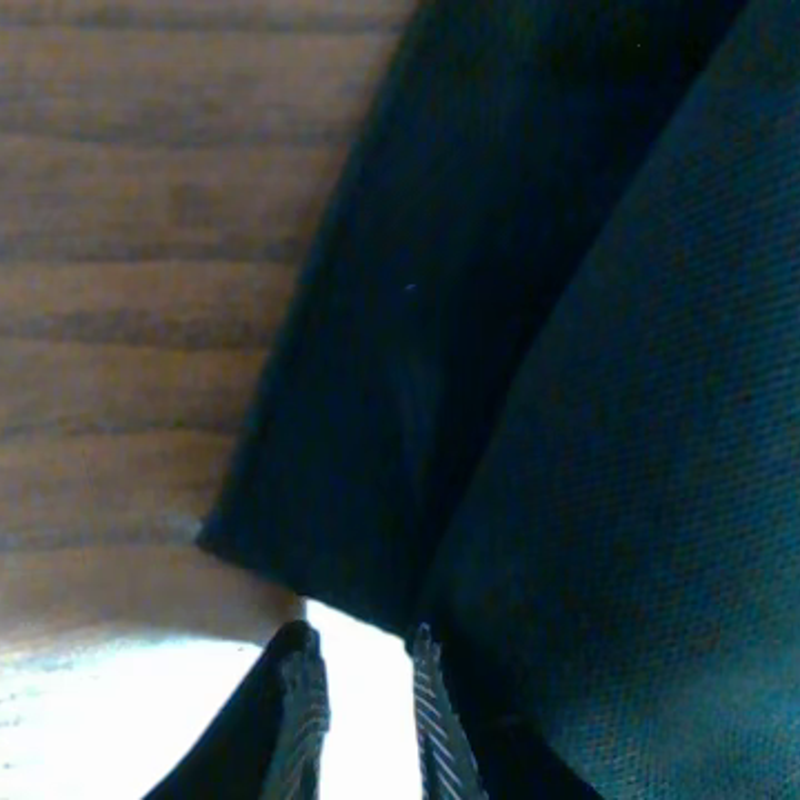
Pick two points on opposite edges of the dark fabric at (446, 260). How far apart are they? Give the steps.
Physical size ≈ 3.1 cm
Edges: (333, 200), (545, 313)
Size in the image = √((545 - 333)² + (313 - 200)²) = 240 px
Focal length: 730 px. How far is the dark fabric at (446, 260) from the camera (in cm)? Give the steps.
Depth = focal length × physical size / size in the image = 730 × 3.1 / 240 = 9.4 cm
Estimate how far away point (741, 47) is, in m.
0.077
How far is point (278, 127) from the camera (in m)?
0.083
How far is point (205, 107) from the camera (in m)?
0.081
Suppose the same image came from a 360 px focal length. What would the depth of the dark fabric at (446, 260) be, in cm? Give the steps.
Depth = focal length × physical size / size in the image = 360 × 3.1 / 240 = 4.7 cm
